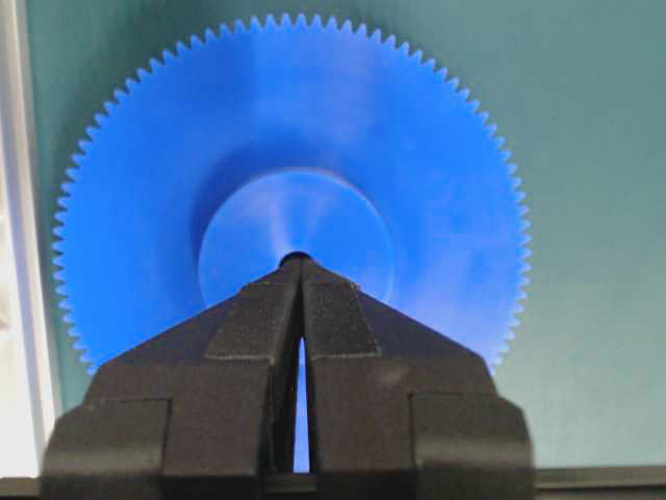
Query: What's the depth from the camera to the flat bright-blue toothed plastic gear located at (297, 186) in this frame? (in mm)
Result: About 212 mm.
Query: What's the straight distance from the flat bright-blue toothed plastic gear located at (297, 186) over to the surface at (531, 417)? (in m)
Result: About 0.129 m.
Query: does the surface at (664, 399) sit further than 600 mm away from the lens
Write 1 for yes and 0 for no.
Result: 0
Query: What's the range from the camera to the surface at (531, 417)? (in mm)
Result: About 254 mm.
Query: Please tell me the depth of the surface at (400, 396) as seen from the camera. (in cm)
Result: About 8.9 cm.
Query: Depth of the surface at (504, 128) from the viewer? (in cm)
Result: About 23.5 cm.
